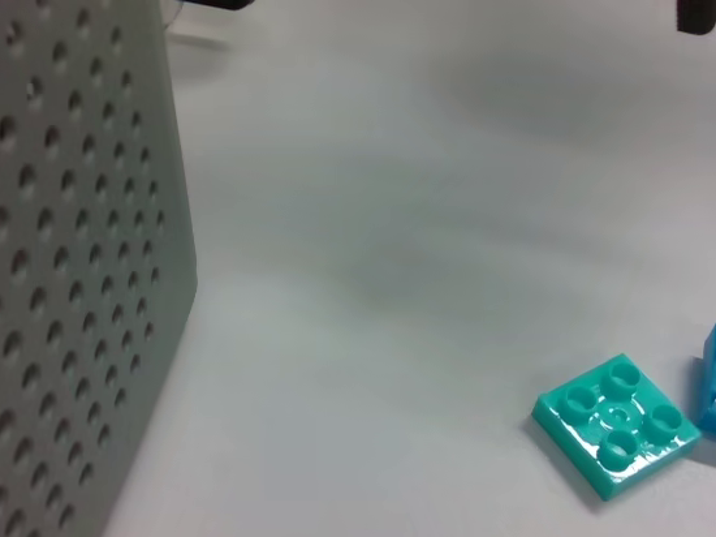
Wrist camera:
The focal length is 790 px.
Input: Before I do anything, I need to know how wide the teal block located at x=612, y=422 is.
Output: Maybe 0.032 m.
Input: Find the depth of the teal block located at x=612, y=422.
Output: It's 0.220 m away.
